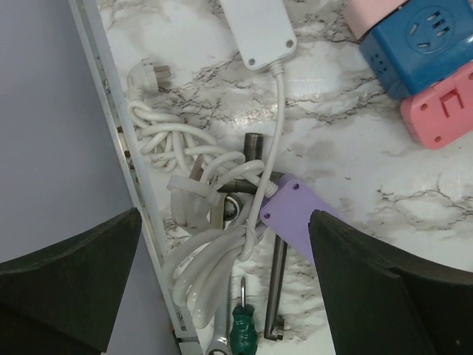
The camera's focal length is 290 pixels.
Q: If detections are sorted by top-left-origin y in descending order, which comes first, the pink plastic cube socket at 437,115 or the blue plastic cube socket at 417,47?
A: the pink plastic cube socket
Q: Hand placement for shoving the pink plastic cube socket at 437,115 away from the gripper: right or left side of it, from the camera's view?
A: left
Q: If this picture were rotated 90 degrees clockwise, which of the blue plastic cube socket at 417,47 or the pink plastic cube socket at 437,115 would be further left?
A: the pink plastic cube socket
